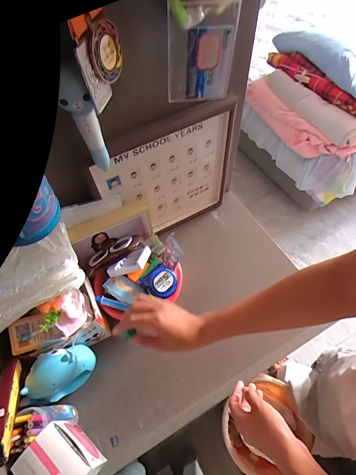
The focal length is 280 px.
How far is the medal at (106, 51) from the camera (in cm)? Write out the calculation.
Opposite edges: (101, 18), (110, 84)
Actual size ≈ 8.0 cm
Size in the image = √((110 − 101)² + (84 − 18)²) = 67 px
Distance = focal length × actual size ÷ size in the image = 280 × 8.0 ÷ 67 = 33.4 cm
